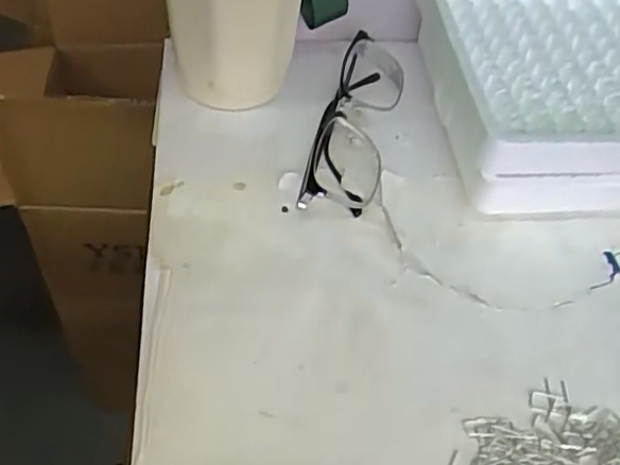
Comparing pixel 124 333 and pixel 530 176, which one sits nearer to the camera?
pixel 530 176

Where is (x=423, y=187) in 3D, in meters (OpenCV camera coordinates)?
(0.065, -0.026, 0.389)

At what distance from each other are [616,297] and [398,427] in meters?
0.140

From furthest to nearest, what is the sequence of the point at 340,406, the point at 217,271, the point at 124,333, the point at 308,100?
1. the point at 124,333
2. the point at 308,100
3. the point at 217,271
4. the point at 340,406

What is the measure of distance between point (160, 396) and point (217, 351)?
33 millimetres

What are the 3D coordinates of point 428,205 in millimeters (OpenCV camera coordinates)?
(66, -15, 376)

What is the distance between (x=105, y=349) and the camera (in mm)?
938

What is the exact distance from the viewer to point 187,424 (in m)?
0.282

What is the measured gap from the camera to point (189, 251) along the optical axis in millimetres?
337

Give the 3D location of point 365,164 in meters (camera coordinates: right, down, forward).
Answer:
(0.032, -0.039, 0.383)

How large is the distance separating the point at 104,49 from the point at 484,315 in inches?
28.69

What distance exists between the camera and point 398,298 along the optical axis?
333 mm

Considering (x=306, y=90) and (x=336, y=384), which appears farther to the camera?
(x=306, y=90)

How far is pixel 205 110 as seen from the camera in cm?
40.6

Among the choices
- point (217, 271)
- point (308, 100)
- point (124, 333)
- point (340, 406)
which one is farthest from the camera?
point (124, 333)

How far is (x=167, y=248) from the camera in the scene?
0.337m

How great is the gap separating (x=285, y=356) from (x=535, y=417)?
114 mm

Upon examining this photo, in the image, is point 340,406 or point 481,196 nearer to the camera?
point 340,406

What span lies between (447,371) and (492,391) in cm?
2.1

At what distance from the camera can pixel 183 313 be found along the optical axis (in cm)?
31.4

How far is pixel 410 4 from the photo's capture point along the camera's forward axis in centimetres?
45.0

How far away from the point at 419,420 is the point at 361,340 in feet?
0.149

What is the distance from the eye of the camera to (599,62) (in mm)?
396
